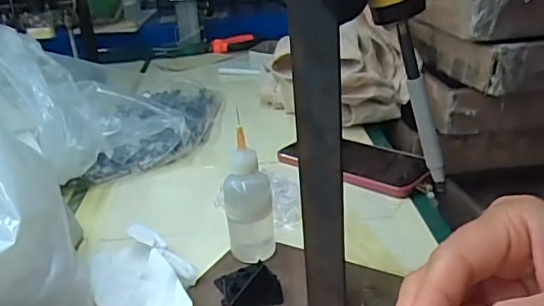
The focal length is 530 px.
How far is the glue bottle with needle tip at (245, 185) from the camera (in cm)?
39.4
